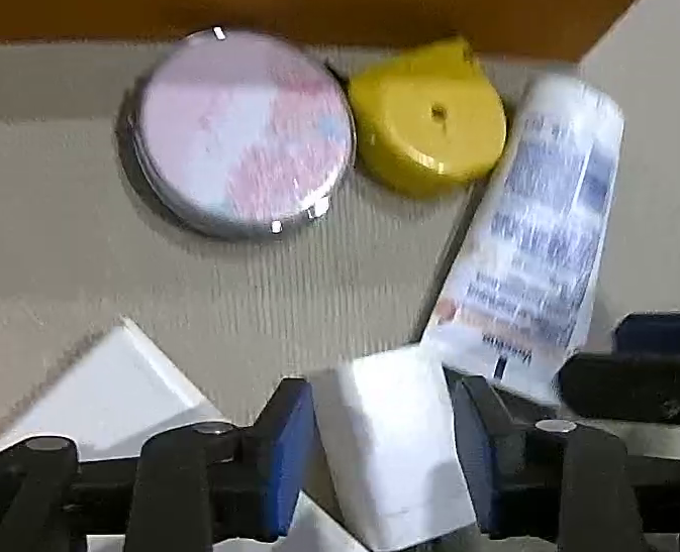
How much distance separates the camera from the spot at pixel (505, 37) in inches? 9.7
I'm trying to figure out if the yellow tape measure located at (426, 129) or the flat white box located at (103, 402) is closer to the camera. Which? flat white box
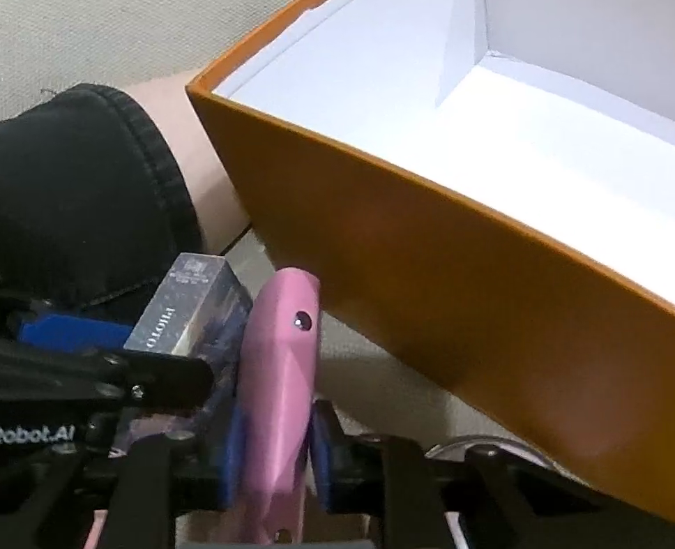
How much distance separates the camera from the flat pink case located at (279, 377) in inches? 5.1
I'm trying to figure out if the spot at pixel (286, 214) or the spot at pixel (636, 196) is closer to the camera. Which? spot at pixel (286, 214)
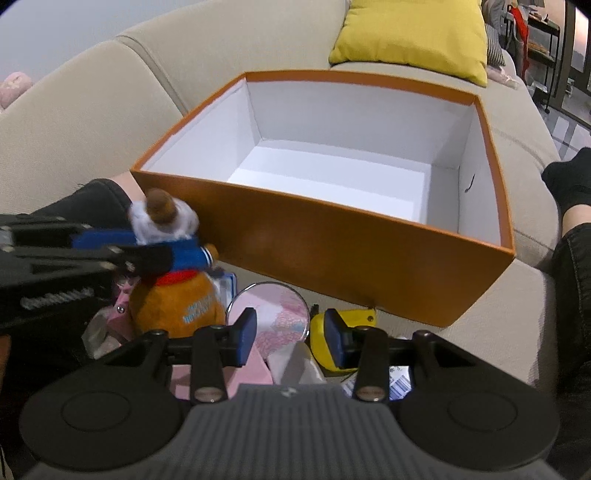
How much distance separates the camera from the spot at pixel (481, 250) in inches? 4.7
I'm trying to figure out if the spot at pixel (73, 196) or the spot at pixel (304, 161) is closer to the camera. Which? spot at pixel (73, 196)
